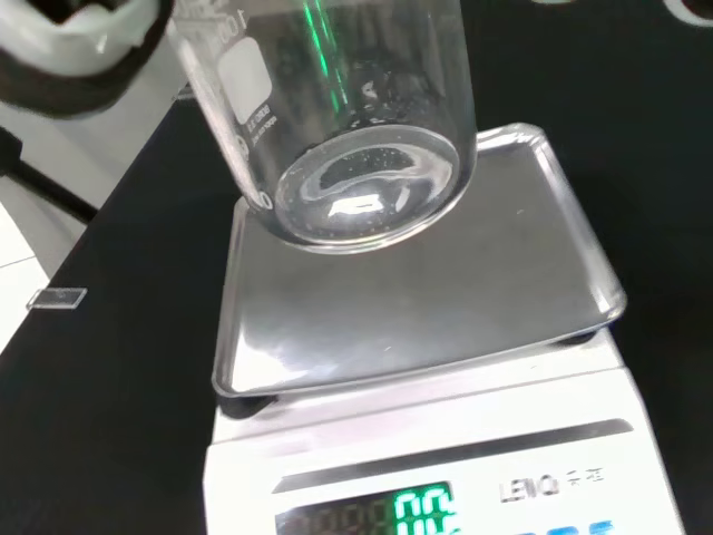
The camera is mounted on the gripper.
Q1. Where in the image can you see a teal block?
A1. Teal block not found.

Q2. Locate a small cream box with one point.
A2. No small cream box in this image.

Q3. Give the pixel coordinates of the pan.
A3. (411, 294)

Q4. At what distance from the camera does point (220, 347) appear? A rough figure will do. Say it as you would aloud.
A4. Thirty-three centimetres.

